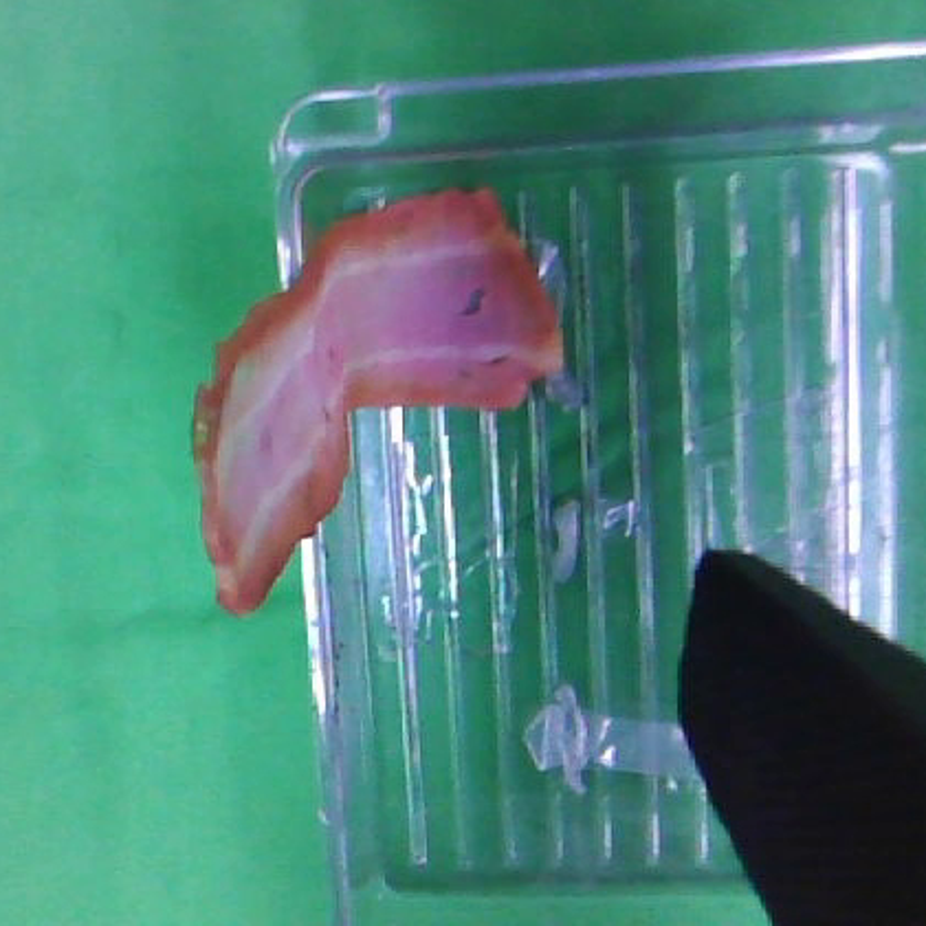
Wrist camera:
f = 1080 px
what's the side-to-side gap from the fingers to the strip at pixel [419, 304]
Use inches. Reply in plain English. The lateral shift required before the jaws line up with the strip at pixel [419, 304] is 1.1 inches right.
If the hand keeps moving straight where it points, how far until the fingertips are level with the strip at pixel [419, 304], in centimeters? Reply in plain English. To be level with the strip at pixel [419, 304], the gripper must still advance 12.6 centimeters.
